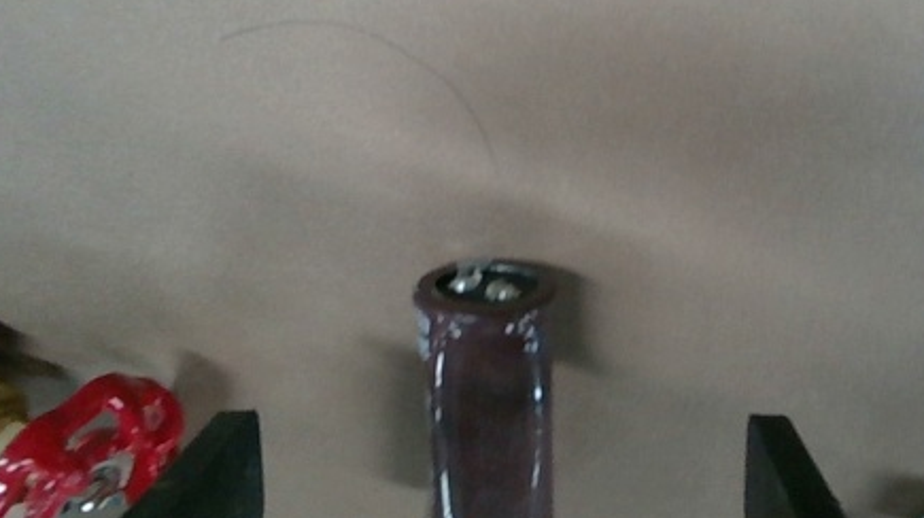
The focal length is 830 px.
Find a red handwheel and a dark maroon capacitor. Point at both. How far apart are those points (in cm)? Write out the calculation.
Red handwheel: pixel (43, 459), depth ≈ 15.5 cm
Dark maroon capacitor: pixel (489, 427), depth ≈ 16.3 cm
Difference across the image ≈ 8.4 cm
Depth difference = 16.3 - 15.5 = 0.8 cm
Distance = sqrt(difference across the image^2 + depth difference^2) = sqrt(8.4^2 + 0.8^2) = 8.4 cm
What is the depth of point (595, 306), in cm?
18.5
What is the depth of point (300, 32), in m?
0.174
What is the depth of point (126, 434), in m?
0.168
